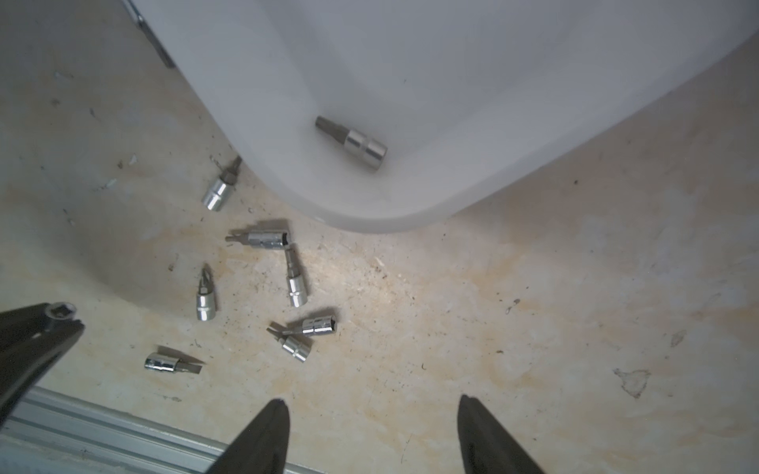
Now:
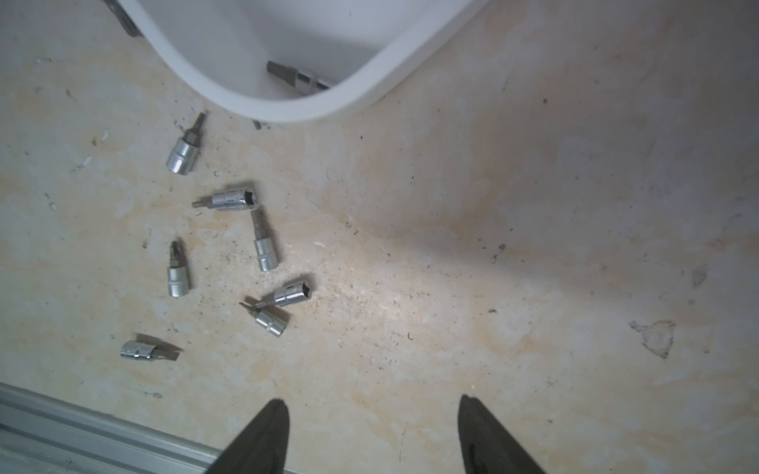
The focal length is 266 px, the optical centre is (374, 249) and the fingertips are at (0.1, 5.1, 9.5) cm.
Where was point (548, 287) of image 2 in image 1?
[550, 336]
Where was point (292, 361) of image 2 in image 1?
[312, 379]
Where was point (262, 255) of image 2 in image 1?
[295, 292]
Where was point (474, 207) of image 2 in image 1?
[497, 266]
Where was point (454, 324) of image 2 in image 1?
[465, 360]
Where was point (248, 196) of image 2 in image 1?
[284, 237]
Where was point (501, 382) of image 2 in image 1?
[498, 408]
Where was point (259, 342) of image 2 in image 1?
[281, 361]
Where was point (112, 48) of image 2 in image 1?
[145, 75]
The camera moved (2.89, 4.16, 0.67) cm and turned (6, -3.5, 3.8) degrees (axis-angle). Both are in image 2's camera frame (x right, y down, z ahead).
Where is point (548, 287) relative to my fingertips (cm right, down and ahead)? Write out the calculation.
Same point in image 1: (550, 336)
Lens distortion: small
With the camera's turn undone = (550, 336) rotated by (-6, 3.5, -3.8) degrees = (589, 359)
Shift in y = 359 - 287 = 72 px
Pixels from centre = 359 - 249 = 110 px
Depth = (focal length * move down - pixels from centre * move ahead) / shift = (266 * 4.16 - 110 * 0.67) / 72 = (1106.56 - 73.7) / 72 = 1032.86 / 72 = 14.3 cm
Right of the camera ~ 9.3 cm
Down from the camera ~ 1.9 cm
Offset = (right, down, depth) - fingertips = (9.3, 1.9, 14.3) - (0.1, 5.1, 9.5) = (9.2, -3.2, 4.8) cm
Between the fingers? no
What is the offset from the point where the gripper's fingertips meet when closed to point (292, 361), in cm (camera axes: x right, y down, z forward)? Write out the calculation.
Same point in image 1: (312, 379)
Lens distortion: small
With the camera's turn undone = (312, 379) rotated by (-6, 3.5, -3.8) degrees = (336, 417)
Shift in y = 417 - 361 = 56 px
Pixels from centre = 417 - 249 = 168 px
Depth = (focal length * move down - pixels from centre * move ahead) / shift = (266 * 4.16 - 168 * 0.67) / 56 = (1106.56 - 112.56) / 56 = 994 / 56 = 17.8 cm
Right of the camera ~ -5.5 cm
Down from the camera ~ 6.9 cm
Offset = (right, down, depth) - fingertips = (-5.5, 6.9, 17.8) - (0.1, 5.1, 9.5) = (-5.6, 1.8, 8.3) cm
Between the fingers? no
